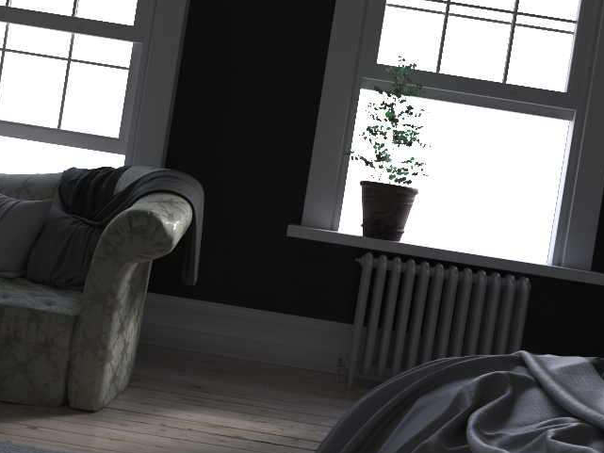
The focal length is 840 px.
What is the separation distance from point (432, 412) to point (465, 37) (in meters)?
3.33

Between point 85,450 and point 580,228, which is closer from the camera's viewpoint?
point 85,450

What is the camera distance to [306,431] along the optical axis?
4007mm

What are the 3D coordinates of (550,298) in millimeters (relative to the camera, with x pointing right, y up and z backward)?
(1606, -462, -5384)

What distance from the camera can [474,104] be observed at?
5292 mm

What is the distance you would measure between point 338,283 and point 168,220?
6.17 feet

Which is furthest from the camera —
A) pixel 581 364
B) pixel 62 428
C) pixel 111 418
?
pixel 111 418

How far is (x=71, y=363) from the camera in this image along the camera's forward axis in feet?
12.5

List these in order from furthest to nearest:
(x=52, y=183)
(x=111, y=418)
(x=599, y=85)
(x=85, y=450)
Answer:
(x=599, y=85), (x=52, y=183), (x=111, y=418), (x=85, y=450)

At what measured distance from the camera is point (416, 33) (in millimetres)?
5255

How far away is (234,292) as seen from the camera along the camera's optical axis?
5.43 metres

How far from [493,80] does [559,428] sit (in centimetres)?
364

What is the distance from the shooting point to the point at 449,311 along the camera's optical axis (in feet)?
16.4

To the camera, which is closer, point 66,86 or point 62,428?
point 62,428

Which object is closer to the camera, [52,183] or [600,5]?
[52,183]

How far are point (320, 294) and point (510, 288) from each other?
1.20m

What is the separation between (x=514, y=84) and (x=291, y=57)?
1431 millimetres

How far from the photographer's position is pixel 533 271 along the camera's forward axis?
5085mm

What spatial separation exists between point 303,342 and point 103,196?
65.2 inches

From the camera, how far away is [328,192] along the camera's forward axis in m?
5.25

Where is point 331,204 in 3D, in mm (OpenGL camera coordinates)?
(185, 137, -5257)

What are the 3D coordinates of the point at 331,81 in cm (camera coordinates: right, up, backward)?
(18, 91, -523)

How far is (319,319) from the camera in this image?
542 cm
